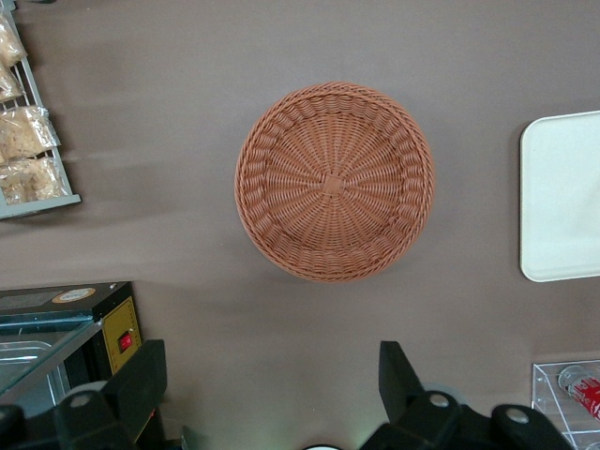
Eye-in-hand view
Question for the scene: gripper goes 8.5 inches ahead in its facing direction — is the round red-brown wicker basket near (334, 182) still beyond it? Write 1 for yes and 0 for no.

1

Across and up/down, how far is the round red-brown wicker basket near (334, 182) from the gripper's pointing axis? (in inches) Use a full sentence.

The alignment correction needed for the round red-brown wicker basket near (334, 182) in the end effector's frame is 2.5 inches to the right and 2.3 inches up.

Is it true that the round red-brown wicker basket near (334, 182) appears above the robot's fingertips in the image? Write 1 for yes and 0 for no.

1.

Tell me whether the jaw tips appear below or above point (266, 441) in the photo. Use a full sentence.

In the photo, the jaw tips are above point (266, 441).

